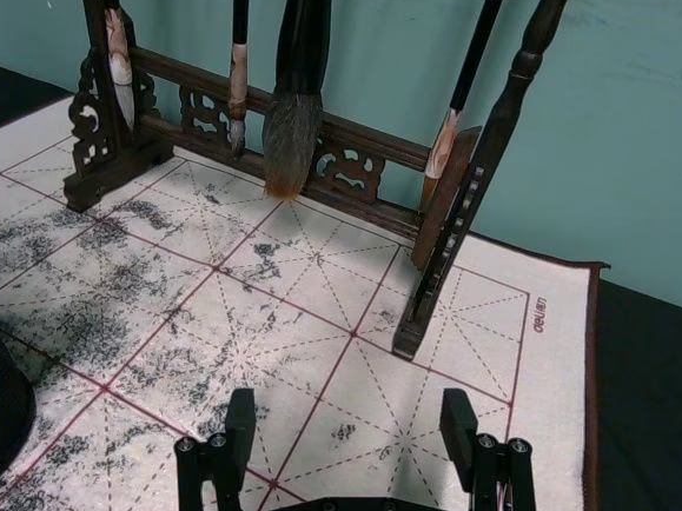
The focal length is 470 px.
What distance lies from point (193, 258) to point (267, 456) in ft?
0.47

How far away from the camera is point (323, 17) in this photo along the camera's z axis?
21.4 centimetres

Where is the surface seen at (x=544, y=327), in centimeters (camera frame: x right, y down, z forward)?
(13.6, 4.9, 31.3)

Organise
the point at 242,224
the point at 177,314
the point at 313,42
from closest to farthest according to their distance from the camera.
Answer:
1. the point at 313,42
2. the point at 177,314
3. the point at 242,224

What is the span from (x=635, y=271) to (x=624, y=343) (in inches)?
3.00

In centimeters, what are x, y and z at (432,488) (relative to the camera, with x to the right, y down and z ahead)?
(4.4, 11.2, 22.4)

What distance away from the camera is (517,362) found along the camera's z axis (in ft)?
0.95

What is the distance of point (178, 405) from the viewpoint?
233 mm

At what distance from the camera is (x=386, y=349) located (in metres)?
0.28

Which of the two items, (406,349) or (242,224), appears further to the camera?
(242,224)

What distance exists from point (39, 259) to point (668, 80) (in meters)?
0.41

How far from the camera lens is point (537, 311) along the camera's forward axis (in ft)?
1.06

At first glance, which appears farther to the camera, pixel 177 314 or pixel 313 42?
pixel 177 314

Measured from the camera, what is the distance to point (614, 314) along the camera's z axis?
1.086 feet

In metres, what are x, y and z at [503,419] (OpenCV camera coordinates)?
(0.089, 0.091, 0.257)

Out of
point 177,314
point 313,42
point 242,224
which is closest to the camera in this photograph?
point 313,42

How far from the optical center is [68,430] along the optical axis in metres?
0.21

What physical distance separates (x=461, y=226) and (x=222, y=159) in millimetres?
160

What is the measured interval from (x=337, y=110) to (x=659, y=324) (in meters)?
0.28

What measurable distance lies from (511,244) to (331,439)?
23.0cm

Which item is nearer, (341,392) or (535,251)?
(341,392)

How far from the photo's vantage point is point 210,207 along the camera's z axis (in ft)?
1.15

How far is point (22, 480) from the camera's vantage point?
19.6 centimetres
